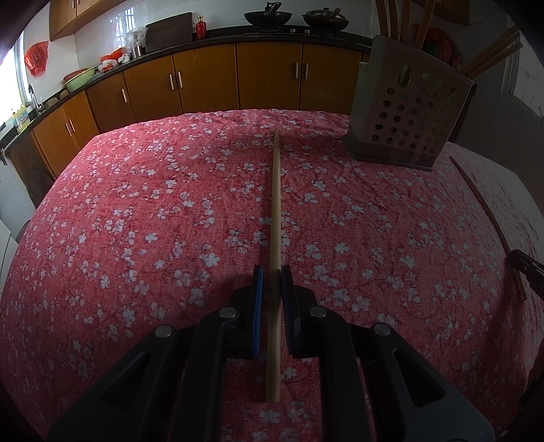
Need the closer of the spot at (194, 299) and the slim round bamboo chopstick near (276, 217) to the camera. The spot at (194, 299) is closer to the camera.
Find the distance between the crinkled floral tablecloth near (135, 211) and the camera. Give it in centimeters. Close to 16.8 centimetres.
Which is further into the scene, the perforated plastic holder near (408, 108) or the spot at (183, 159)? I'd go with the spot at (183, 159).
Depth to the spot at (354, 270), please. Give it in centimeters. It's roughly 13.6 centimetres from the lens.
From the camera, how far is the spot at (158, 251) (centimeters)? Approximately 14.3 centimetres.
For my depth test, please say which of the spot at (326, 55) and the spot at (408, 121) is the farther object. The spot at (326, 55) is further.
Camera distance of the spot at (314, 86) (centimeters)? Approximately 110.2 centimetres.
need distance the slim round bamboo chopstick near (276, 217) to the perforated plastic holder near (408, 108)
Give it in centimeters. Best guess: 18.2 centimetres.
